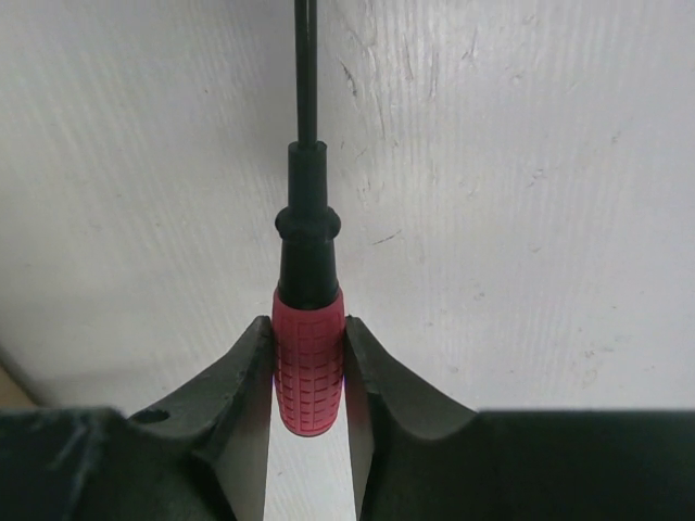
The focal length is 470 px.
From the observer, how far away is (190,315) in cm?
21.9

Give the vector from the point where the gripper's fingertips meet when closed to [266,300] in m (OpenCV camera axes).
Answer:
(-0.026, 0.000, 0.069)

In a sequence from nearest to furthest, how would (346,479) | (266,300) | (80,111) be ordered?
1. (80,111)
2. (266,300)
3. (346,479)

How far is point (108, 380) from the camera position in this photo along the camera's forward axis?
23.9cm

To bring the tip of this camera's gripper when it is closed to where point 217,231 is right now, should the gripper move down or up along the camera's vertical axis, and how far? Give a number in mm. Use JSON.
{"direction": "up", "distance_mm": 31}

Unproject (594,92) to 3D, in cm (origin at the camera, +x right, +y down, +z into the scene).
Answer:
(9.0, -6.2, 17.8)

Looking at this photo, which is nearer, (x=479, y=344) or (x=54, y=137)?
(x=54, y=137)

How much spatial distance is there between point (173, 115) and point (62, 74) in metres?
0.039

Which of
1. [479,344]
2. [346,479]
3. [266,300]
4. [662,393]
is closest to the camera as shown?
[266,300]

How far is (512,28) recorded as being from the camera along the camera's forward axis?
16.3cm

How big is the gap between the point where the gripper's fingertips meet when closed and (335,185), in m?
0.064

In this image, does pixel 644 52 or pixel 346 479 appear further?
pixel 346 479

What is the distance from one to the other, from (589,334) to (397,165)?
5.51 inches

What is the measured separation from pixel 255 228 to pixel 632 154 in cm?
15.5

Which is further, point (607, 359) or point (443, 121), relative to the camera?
point (607, 359)

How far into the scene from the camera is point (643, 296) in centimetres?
23.4

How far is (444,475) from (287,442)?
0.250 meters

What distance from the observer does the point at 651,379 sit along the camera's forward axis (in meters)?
0.267

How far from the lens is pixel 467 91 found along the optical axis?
17.3cm

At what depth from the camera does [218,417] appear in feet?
0.224

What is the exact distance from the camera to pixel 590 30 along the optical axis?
16.6 cm

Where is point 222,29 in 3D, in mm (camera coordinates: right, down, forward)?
(-43, -78, 154)

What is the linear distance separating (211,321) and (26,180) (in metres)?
0.098

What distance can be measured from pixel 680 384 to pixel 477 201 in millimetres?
177

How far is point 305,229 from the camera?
4.58 inches

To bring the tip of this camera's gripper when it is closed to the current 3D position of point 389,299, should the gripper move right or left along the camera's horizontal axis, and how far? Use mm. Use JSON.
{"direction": "right", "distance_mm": 32}

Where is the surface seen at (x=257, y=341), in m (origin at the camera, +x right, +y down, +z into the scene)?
(-0.022, 0.020, 0.113)
